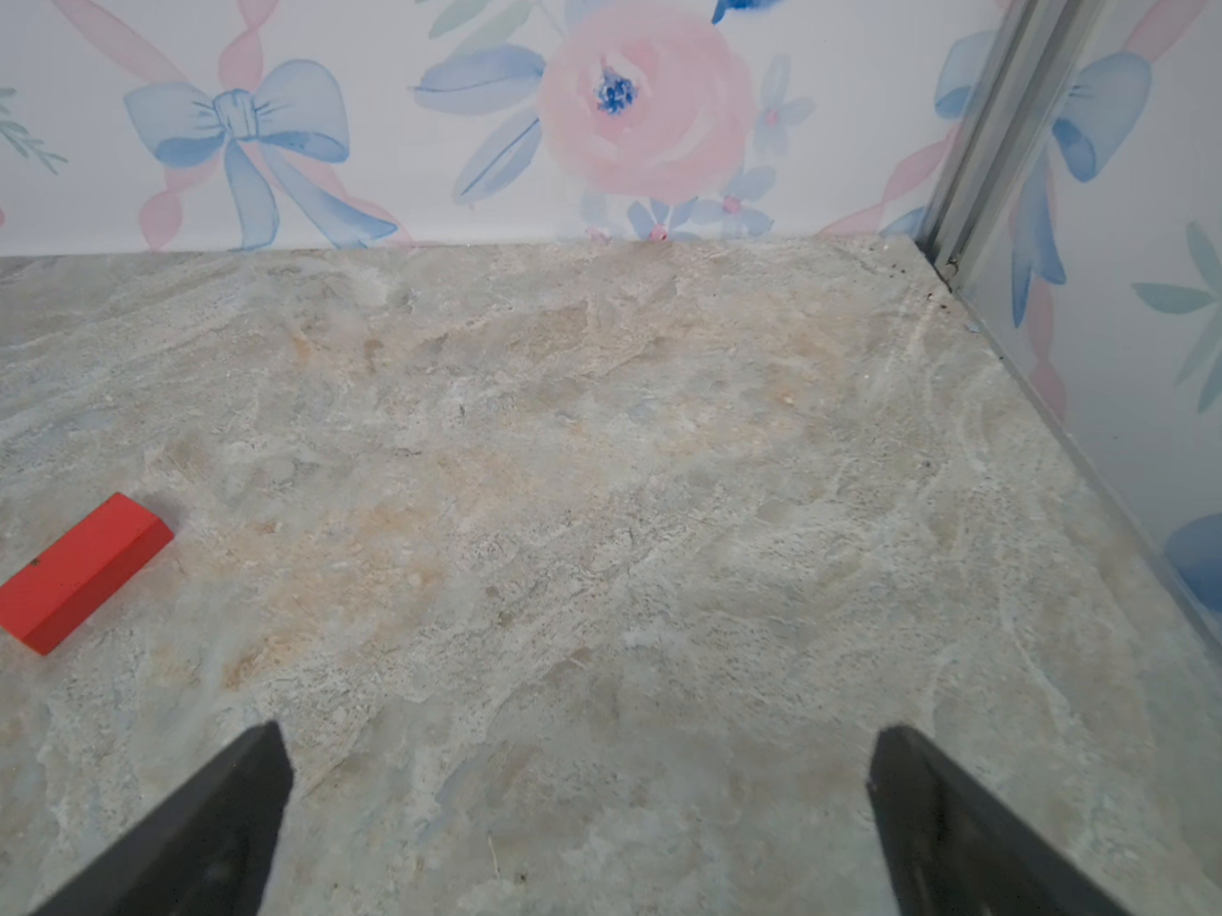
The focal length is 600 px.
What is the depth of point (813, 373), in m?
0.36
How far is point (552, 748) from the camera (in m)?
0.22
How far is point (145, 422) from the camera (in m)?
0.33
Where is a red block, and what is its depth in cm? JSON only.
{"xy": [88, 564], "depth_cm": 25.3}
